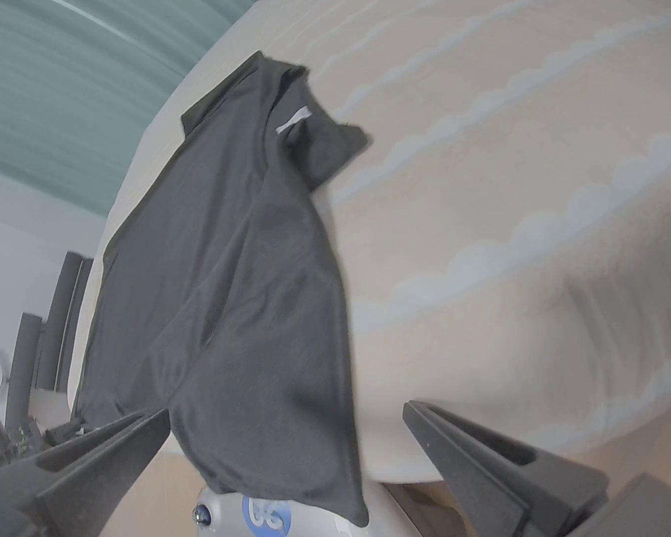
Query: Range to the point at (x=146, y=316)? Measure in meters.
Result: 0.245 m
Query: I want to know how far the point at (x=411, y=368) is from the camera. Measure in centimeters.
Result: 10.5 cm
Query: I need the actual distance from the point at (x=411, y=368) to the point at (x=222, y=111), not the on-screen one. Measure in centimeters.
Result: 39.0 cm
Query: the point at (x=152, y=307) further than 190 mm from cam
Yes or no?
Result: yes
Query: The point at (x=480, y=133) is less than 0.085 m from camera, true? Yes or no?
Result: no
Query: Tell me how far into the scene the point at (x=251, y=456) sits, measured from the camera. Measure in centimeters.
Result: 11.8 cm
